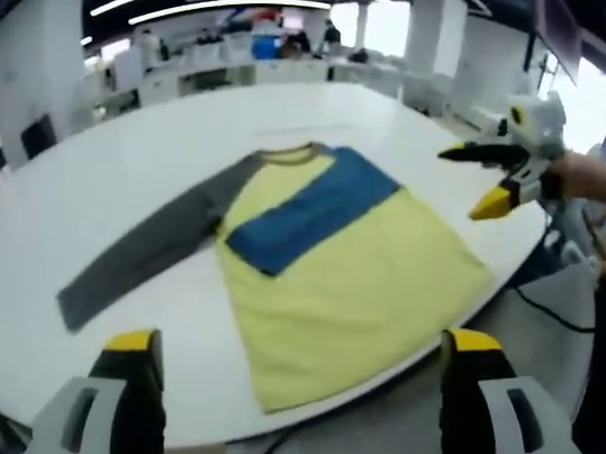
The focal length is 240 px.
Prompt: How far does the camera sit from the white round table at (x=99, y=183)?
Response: 401 millimeters

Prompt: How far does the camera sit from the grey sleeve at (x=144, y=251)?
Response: 287 millimeters

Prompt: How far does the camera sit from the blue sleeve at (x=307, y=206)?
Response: 370 millimeters

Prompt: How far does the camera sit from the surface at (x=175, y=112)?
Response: 713 millimeters

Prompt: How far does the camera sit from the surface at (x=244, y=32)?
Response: 3985 millimeters

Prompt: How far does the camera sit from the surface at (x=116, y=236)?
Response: 300 millimeters

